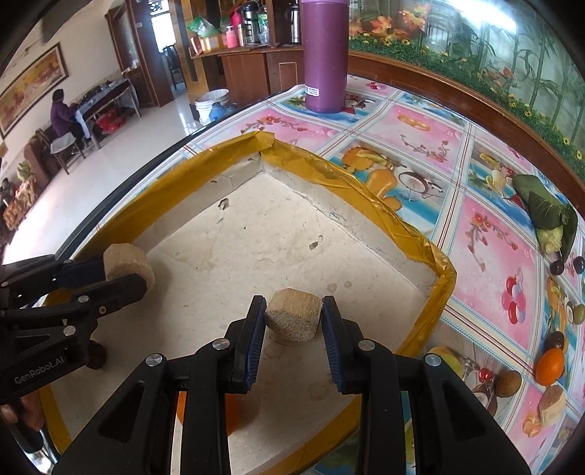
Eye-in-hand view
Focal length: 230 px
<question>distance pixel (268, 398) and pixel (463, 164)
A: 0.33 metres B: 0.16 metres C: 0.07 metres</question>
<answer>A: 0.33 metres</answer>
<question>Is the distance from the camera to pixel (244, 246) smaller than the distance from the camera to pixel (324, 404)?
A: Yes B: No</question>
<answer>B: No</answer>
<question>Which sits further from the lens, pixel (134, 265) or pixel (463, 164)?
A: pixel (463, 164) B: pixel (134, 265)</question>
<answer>A: pixel (463, 164)</answer>
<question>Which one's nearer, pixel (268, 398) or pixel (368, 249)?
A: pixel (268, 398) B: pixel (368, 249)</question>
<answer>A: pixel (268, 398)</answer>
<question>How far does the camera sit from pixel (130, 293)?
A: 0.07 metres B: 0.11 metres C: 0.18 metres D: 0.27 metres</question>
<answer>B: 0.11 metres</answer>
